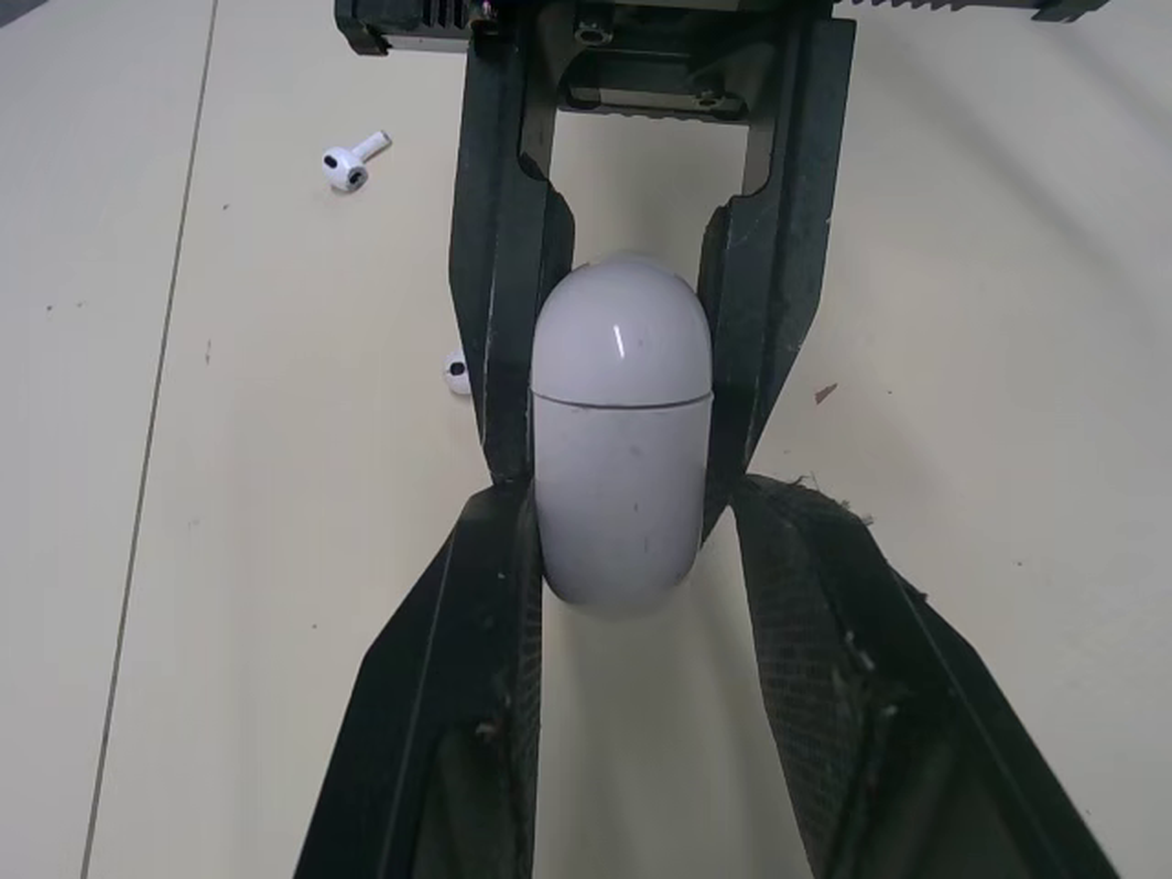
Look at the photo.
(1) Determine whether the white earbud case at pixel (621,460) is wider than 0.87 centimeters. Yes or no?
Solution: Yes.
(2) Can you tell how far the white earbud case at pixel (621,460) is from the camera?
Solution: I'd estimate 82 millimeters.
